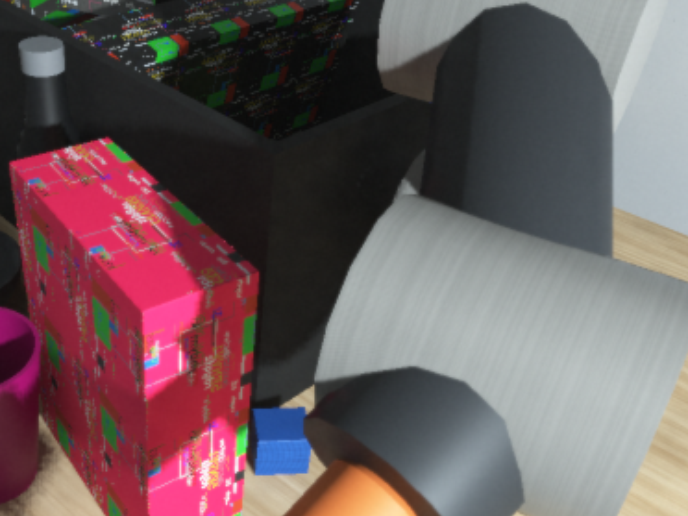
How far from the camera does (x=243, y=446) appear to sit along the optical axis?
47.3 centimetres

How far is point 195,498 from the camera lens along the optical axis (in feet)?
1.538

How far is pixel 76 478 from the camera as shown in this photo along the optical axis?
546mm

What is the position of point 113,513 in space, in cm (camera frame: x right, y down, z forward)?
(-14.3, 15.9, 50.6)

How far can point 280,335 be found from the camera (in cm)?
58.2

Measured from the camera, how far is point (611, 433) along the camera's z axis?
0.888ft

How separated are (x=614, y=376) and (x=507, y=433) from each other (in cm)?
3.7

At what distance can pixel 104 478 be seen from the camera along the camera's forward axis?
499 mm

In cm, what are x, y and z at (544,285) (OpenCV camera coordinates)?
(6.5, 1.0, 29.1)

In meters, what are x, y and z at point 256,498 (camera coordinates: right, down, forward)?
(-0.059, 0.161, 0.555)

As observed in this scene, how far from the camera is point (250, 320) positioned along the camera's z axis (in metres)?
0.421

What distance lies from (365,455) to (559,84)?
17.1cm

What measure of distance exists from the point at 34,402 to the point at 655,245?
63.1 centimetres

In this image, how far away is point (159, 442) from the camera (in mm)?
423

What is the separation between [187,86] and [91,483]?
36.5 cm

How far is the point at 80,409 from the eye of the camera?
0.497 m
